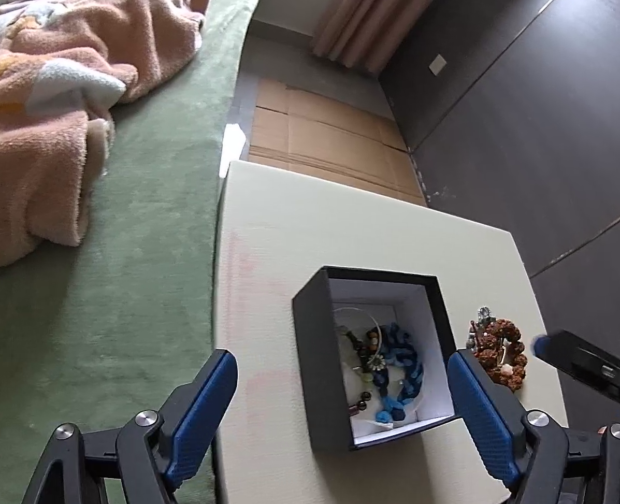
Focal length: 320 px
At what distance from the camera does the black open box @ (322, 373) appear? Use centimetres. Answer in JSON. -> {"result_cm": 18.6}
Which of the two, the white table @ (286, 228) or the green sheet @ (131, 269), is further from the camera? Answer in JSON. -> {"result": "white table"}
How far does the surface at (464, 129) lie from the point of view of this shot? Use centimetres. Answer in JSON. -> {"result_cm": 100.5}
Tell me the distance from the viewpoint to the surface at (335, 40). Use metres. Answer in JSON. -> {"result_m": 1.328}
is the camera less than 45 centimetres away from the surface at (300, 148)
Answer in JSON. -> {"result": false}
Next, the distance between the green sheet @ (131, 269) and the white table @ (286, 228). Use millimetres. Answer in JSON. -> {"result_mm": 137}
